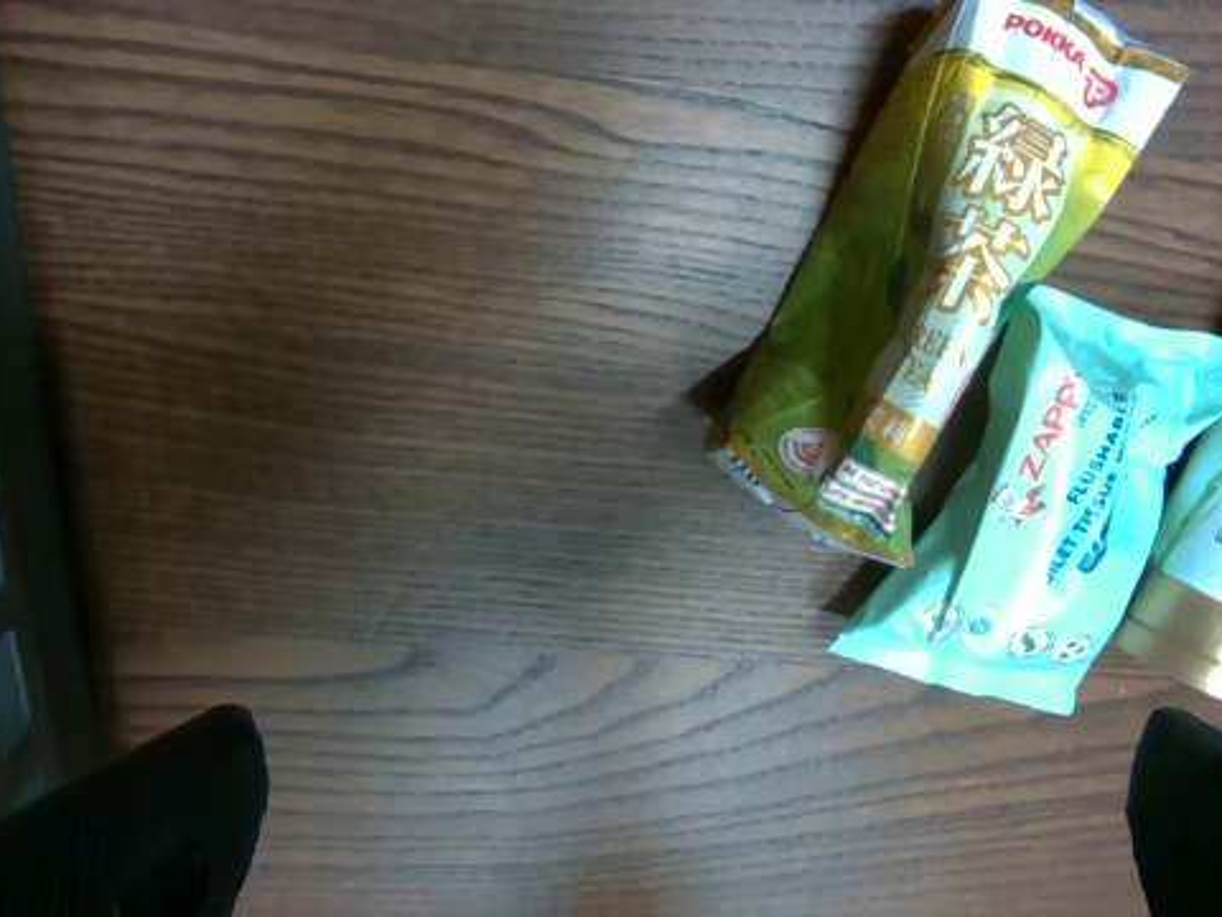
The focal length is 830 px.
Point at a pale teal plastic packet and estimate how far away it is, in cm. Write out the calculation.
Pixel: (989, 622)
Opposite edges: (961, 689), (1153, 327)
Apparent span = √((1153 - 961)² + (689 - 327)²) = 410 px
True span ≈ 11.6 cm
Distance = focal length × true span / apparent span = 830 × 11.6 / 410 = 23.5 cm
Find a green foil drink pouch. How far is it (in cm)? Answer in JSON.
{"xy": [1027, 103], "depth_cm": 17.2}
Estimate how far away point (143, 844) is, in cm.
7.5
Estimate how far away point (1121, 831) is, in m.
0.09
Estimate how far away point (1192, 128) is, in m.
0.23
